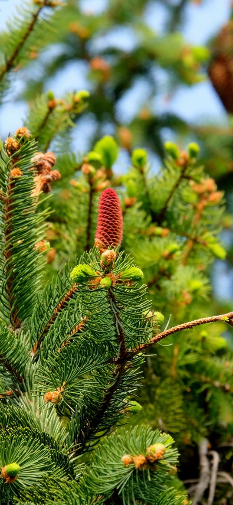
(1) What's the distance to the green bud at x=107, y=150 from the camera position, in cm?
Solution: Around 81.3 cm.
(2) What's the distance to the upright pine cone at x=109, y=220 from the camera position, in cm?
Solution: Around 54.2 cm.
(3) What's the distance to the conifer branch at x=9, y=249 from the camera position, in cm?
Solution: Around 57.7 cm.
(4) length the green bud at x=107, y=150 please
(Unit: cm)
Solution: Roughly 3.2 cm.
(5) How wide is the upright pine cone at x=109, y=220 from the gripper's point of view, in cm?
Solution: Maybe 1.7 cm.
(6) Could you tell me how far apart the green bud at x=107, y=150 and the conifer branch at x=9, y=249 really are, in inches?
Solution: Roughly 10.4 in in a straight line.
